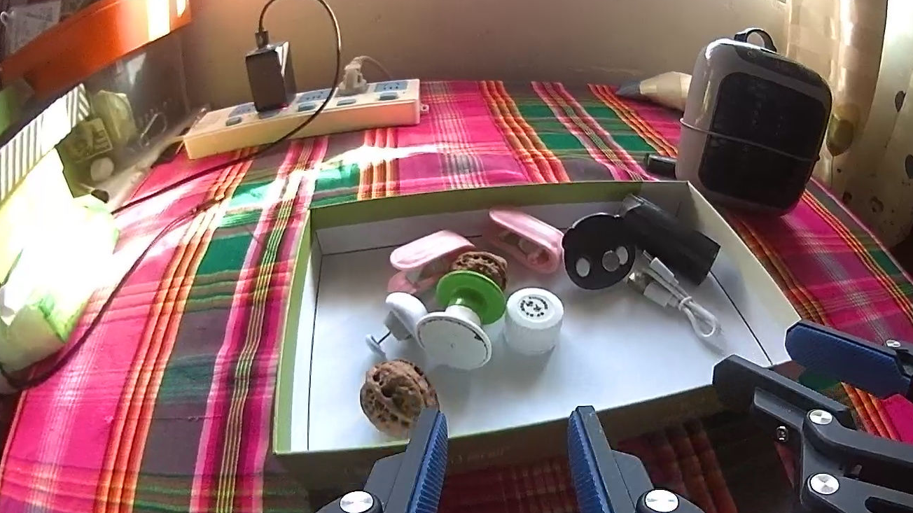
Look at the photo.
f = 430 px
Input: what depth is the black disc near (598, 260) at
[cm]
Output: Roughly 23.0 centimetres.
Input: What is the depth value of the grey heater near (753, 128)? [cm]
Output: Roughly 25.7 centimetres.
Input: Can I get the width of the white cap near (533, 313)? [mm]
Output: Roughly 26 millimetres.
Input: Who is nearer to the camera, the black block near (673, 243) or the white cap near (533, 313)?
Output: The white cap.
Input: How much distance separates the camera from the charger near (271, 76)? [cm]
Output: Roughly 33.1 centimetres.
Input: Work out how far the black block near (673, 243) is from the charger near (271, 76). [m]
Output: Roughly 0.388 metres.
